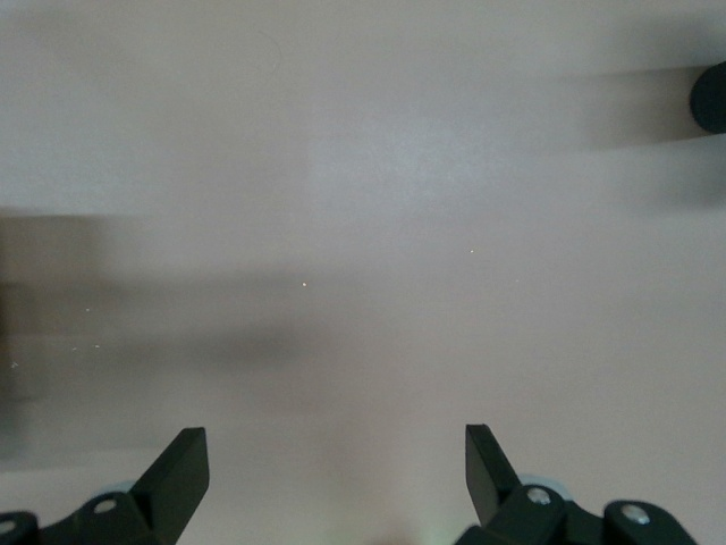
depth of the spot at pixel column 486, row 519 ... 89 mm.
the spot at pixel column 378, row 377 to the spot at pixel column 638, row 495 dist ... 472 mm.
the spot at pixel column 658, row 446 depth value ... 692 mm.
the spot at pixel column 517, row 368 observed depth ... 663 mm.
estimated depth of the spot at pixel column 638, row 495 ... 705 mm.
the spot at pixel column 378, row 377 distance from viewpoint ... 659 mm.
